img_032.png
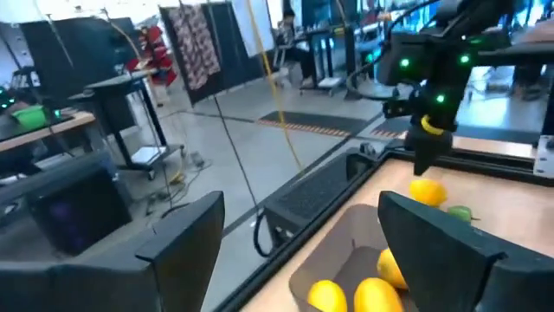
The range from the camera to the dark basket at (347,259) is 0.5 metres.
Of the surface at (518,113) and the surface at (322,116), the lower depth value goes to the surface at (518,113).
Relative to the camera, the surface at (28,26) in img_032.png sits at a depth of 3.0 metres.
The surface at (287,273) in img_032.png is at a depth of 0.4 metres.
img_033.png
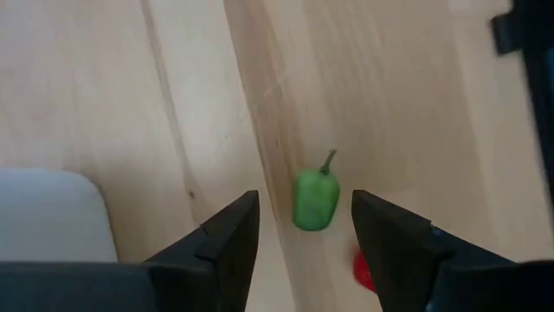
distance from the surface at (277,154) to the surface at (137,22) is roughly 0.1 metres
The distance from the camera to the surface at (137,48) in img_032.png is 3.1 metres.
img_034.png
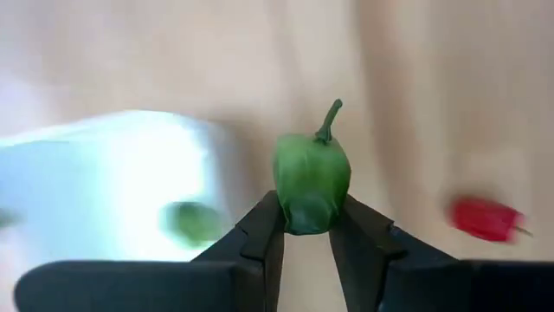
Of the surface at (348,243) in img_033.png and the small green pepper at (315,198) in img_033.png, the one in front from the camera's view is the small green pepper at (315,198) in img_033.png.
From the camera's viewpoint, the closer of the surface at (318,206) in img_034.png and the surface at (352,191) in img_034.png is the surface at (318,206) in img_034.png.
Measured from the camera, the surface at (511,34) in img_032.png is 1.0 metres away.
